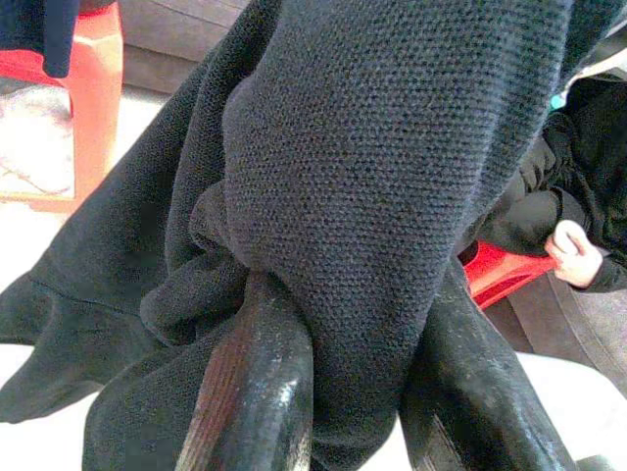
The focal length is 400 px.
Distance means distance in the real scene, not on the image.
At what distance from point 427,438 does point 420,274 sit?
26 millimetres

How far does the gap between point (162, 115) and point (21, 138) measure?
0.851m

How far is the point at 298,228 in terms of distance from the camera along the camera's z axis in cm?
6.4

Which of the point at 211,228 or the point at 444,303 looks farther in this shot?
the point at 211,228

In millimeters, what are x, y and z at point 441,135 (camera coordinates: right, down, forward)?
(17, -15, 58)

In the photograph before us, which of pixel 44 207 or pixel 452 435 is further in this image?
pixel 44 207

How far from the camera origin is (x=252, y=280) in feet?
0.240

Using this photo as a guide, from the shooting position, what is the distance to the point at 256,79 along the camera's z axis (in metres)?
0.072

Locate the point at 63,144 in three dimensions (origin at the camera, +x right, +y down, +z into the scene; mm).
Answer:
(-529, -186, 795)

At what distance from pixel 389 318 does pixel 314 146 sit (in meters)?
0.029

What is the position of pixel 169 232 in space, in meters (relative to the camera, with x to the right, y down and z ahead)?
(-0.048, -0.001, 0.124)

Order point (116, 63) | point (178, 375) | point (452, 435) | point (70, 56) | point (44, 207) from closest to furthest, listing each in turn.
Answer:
point (452, 435) < point (178, 375) < point (70, 56) < point (116, 63) < point (44, 207)

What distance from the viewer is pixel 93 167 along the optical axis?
0.623m

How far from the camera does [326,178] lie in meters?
0.062

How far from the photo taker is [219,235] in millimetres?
98

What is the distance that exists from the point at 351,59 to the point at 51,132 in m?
0.939

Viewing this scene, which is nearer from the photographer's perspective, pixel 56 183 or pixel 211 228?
pixel 211 228

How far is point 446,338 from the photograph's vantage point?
6.0 cm

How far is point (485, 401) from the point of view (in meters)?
0.054

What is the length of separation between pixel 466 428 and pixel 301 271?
0.033 m

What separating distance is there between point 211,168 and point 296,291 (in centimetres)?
5.9

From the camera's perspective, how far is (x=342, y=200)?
0.201ft

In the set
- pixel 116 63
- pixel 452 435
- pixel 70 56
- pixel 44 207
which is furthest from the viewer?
pixel 44 207
